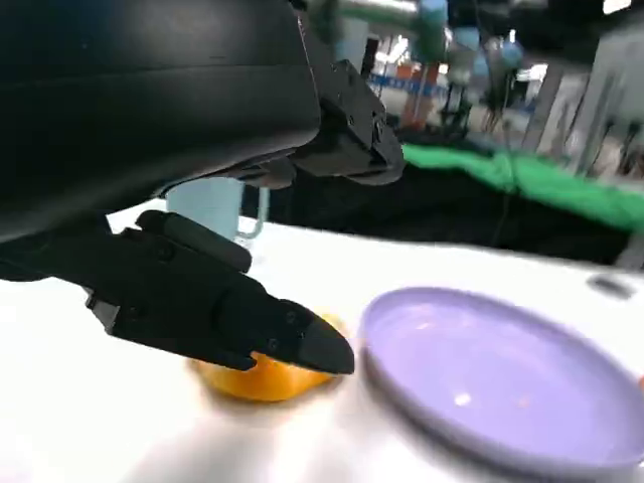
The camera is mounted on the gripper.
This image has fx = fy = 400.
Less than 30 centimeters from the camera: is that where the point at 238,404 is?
Yep
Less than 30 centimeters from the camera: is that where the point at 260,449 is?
Yep
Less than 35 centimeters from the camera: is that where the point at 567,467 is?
Yep
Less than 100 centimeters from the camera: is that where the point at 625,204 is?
Yep
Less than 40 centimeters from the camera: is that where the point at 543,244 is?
Nope
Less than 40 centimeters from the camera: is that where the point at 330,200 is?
Nope
